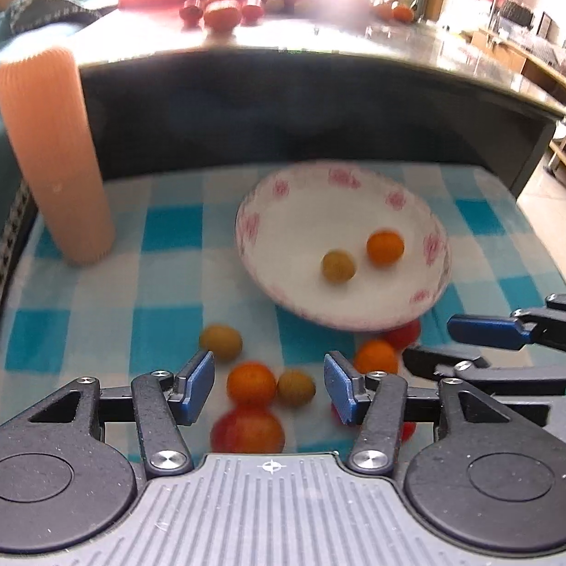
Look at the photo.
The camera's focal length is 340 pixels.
Q: Planning a pinch grasp on the small yellow-green fruit at (295, 387): how wide is it, in cm? Digits only.
A: 2.5
Q: From the camera's point of view, is the orange fruit at (252, 382) or the red fruit at (248, 431) farther away?
A: orange fruit
Q: From the camera's point of view, is the small yellow-green fruit at (295, 387) or the blue-and-white checked cloth at (162, 300) farther away?
A: blue-and-white checked cloth
